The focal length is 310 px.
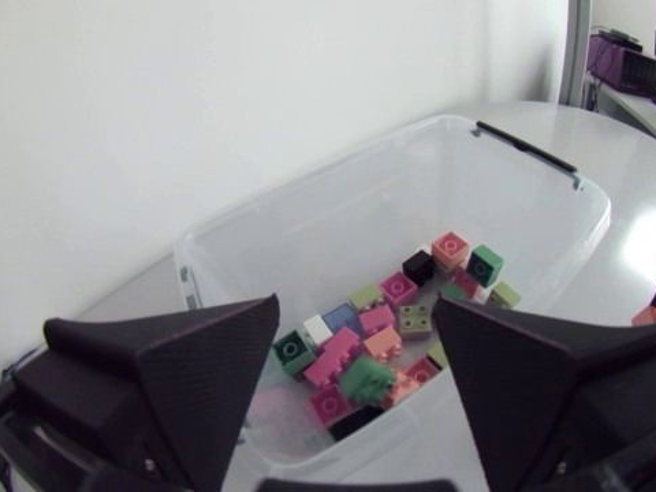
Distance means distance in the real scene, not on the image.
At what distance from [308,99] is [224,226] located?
1.187 ft

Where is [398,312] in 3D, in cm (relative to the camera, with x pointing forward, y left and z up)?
(31.6, -7.3, -7.1)

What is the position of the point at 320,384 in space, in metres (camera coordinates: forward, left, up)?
(0.263, 0.009, -0.126)

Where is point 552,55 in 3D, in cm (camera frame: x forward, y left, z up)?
(90.1, -97.9, 83.2)

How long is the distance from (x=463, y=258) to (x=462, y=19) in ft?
2.100

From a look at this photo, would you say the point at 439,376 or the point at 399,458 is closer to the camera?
the point at 439,376

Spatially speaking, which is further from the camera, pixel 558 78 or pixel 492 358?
pixel 558 78

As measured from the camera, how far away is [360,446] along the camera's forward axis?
10.2cm

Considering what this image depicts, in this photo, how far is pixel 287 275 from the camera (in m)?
0.269

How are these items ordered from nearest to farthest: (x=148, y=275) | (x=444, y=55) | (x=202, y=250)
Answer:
(x=202, y=250), (x=148, y=275), (x=444, y=55)

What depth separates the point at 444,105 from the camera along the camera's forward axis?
27.13 inches

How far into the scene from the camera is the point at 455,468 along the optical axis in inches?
8.12

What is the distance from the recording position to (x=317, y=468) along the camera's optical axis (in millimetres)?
97

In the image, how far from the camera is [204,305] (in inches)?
7.51

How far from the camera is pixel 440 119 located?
266 millimetres

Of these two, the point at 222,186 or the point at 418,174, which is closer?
the point at 418,174

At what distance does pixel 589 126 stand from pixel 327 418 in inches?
34.21

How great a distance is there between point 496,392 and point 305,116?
519 millimetres

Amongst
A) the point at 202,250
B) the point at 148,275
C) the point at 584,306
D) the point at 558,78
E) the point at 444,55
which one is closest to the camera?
the point at 202,250

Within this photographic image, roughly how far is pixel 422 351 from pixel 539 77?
1.262 m

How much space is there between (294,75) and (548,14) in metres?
1.167

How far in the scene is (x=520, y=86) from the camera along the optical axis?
2.814 feet

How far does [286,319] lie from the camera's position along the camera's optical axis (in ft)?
0.964
